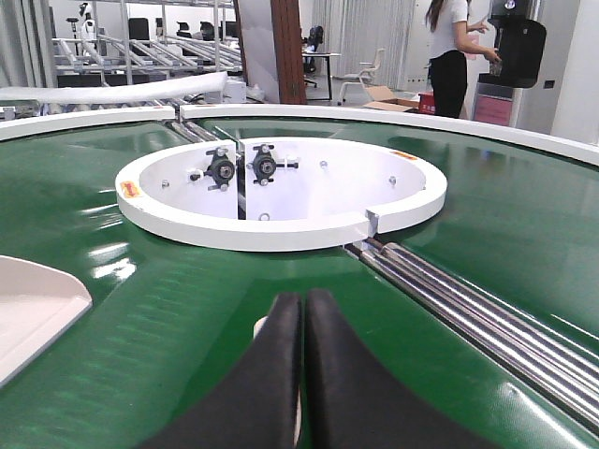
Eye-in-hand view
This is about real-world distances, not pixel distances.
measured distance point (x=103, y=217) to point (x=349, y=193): 59.6 cm.
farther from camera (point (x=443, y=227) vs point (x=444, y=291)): Point (x=443, y=227).
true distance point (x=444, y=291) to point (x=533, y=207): 41.3 cm.
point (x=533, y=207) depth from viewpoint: 89.2 cm.
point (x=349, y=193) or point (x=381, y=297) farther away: Point (x=349, y=193).
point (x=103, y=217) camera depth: 77.1 cm.
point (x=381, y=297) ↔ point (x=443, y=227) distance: 27.2 cm.
